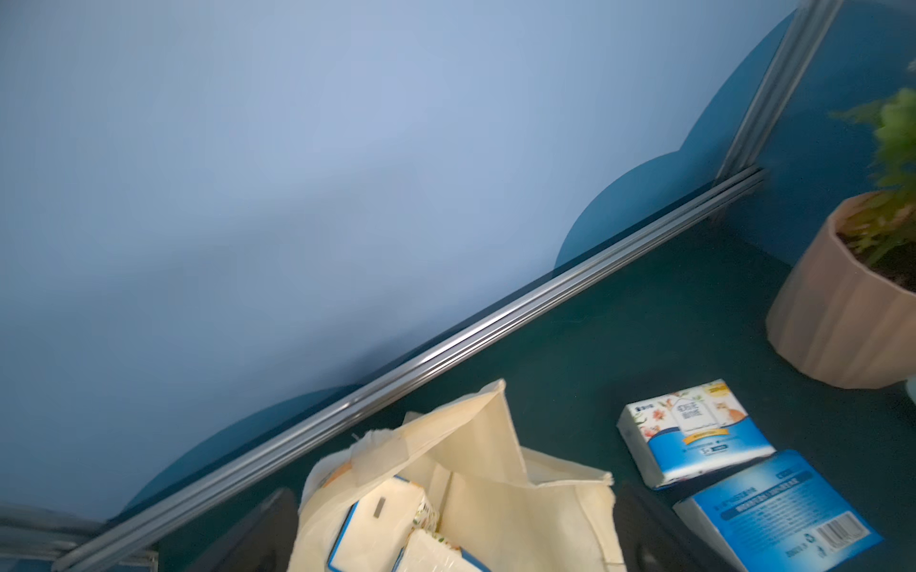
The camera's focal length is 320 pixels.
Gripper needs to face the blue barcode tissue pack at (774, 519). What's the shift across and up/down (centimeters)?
33.0 cm right, 24.5 cm down
